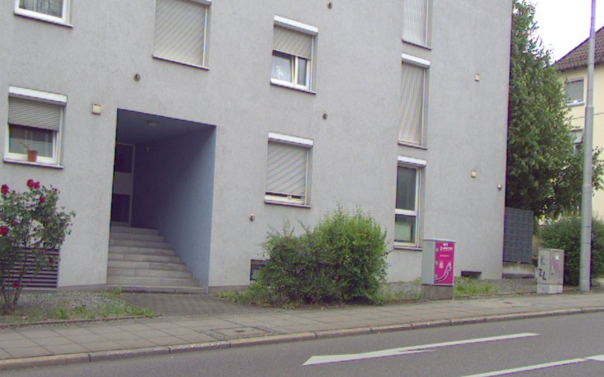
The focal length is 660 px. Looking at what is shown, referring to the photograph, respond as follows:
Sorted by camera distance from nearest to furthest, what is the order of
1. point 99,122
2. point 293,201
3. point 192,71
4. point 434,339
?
point 434,339 < point 99,122 < point 192,71 < point 293,201

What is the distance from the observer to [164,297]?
493 inches

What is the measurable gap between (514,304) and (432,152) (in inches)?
261

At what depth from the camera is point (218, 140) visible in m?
15.0

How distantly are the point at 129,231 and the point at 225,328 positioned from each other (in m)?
6.80

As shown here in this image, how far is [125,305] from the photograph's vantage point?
11149 millimetres

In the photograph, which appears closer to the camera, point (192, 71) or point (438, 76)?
point (192, 71)

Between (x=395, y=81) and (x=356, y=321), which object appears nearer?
(x=356, y=321)

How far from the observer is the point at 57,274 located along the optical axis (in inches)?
487

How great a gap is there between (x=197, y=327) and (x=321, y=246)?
4.22 meters

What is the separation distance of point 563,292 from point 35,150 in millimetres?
12745

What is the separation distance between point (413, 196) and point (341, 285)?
645cm

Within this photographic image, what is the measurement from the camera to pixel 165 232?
16107 mm

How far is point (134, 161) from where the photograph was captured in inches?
698

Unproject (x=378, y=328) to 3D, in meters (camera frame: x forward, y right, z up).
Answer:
(10.89, 1.18, -2.16)

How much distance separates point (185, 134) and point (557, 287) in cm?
1014

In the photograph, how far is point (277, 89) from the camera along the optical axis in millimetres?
16219

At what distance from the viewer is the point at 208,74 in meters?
14.9

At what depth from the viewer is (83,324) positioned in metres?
9.28

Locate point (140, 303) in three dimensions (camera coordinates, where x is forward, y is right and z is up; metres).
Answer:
(11.33, -2.82, -1.95)

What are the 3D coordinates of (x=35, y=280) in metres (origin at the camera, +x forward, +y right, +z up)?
(12.04, -5.09, -1.70)

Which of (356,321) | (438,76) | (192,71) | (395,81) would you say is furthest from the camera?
(438,76)

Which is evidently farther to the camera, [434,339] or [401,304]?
[401,304]
